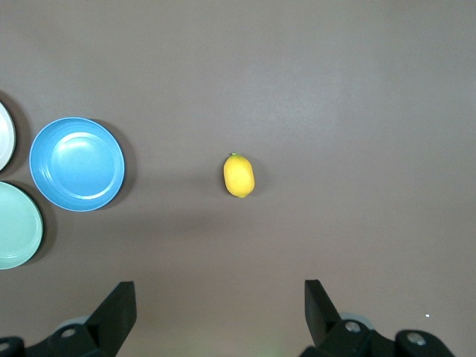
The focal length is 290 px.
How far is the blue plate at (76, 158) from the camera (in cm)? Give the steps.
Real span ≈ 19.7 cm
Edge pixels: (77, 117), (77, 210)
Apparent span = 210 - 117 = 93 px
Distance = focal length × real span / apparent span = 290 × 19.7 / 93 = 61.4 cm
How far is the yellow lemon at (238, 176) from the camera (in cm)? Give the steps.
Real span ≈ 9.3 cm
Edge pixels: (235, 152), (242, 197)
Apparent span = √((242 - 235)² + (197 - 152)²) = 46 px
Distance = focal length × real span / apparent span = 290 × 9.3 / 46 = 58.6 cm
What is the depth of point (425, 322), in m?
0.67
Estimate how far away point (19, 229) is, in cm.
63.8
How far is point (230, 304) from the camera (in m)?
0.67
